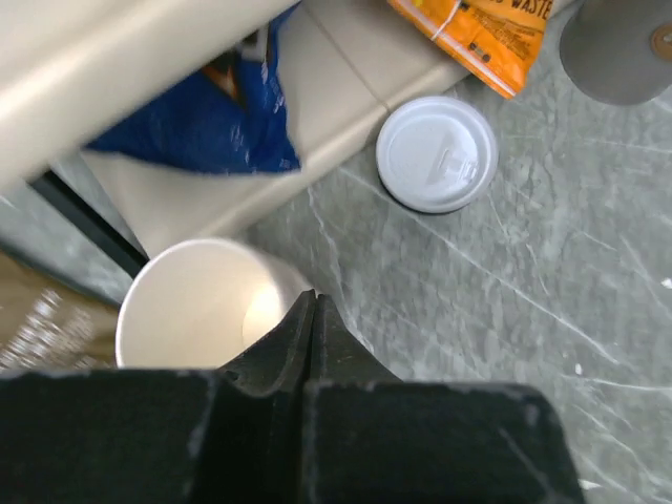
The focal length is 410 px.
pixel x=255, y=61 depth value (millimeters) = 282
pixel x=122, y=90 distance from lens (millimeters) = 141
Distance (pixel x=219, y=226, pixel x=255, y=61) (millimeters) = 127
pixel x=429, y=140 camera depth (millimeters) = 330
pixel x=432, y=106 z distance from camera (millimeters) = 325
sensor-to-pixel x=158, y=200 distance (millimeters) = 332
pixel x=219, y=226 distance to camera (millimeters) = 331
